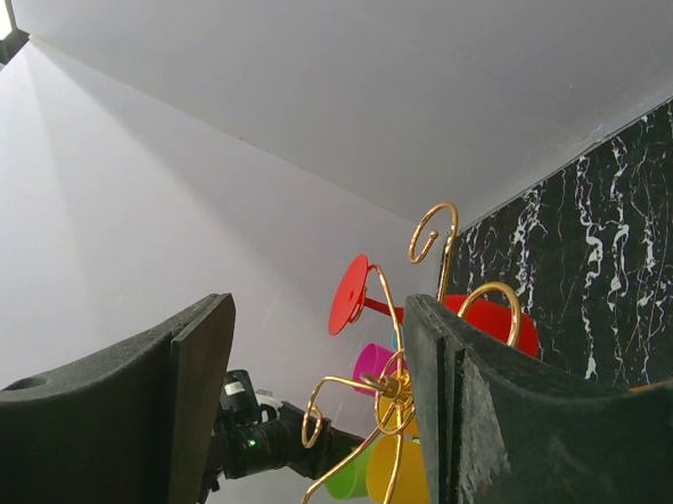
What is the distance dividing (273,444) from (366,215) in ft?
1.909

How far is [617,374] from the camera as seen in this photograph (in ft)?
1.641

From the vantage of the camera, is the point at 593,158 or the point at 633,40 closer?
the point at 633,40

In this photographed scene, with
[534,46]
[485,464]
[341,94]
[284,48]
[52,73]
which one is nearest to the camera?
[485,464]

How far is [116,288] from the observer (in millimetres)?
760

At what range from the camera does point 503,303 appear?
74.0 centimetres

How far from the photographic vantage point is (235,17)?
0.713m

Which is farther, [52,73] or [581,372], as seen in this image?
[52,73]

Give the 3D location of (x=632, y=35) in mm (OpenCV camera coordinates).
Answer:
(384, -280, 572)

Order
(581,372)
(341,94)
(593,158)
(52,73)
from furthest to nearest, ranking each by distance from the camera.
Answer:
(52,73) → (341,94) → (593,158) → (581,372)

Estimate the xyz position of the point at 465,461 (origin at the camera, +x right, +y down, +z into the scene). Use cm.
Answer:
(2.5, 4.1, 8.7)

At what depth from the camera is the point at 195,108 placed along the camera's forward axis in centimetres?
91.0

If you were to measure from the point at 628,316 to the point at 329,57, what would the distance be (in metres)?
0.571

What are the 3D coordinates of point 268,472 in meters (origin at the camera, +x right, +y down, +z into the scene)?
(-0.114, 0.370, 0.745)

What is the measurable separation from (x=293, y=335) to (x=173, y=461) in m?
0.759

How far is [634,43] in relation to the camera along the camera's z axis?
1.898ft

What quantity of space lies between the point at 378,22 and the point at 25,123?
0.643m

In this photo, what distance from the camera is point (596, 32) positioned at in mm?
583

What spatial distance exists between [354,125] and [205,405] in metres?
0.774

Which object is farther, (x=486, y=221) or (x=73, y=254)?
(x=486, y=221)

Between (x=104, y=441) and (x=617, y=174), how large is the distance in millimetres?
719

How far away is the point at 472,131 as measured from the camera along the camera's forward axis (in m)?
0.776

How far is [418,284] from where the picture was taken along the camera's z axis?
991 mm
